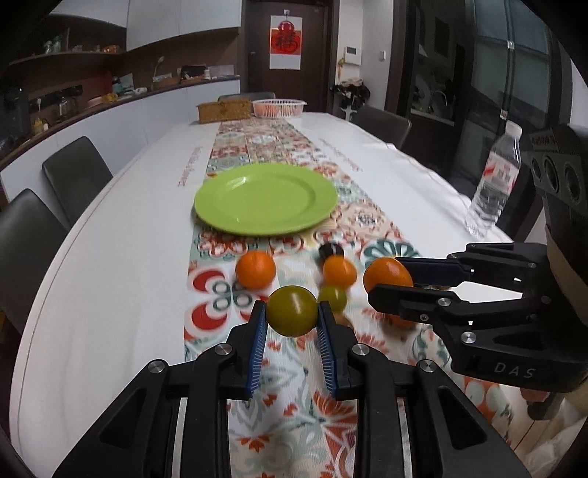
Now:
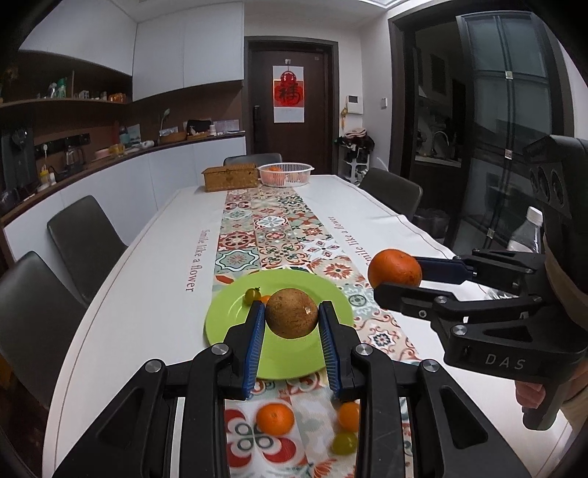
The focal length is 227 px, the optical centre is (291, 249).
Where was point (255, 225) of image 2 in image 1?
[247, 142]
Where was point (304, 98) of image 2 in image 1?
[301, 46]
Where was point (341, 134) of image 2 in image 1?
[337, 82]
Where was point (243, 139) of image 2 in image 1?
[237, 82]
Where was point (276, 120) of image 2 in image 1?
[271, 66]
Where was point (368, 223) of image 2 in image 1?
[357, 145]
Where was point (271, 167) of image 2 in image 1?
[264, 102]
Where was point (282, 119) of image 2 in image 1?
[278, 66]
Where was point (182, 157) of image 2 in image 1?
[175, 100]
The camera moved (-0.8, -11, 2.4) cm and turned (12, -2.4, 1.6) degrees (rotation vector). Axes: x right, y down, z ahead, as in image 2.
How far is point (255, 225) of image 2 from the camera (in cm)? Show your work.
Match in image 1: (247, 142)
Lens distortion: too large to triangulate
Depth ≈ 62.7 cm
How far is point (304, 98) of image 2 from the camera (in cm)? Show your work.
Match in image 1: (301, 46)
Lens distortion: too large to triangulate
Depth ≈ 199.8 cm
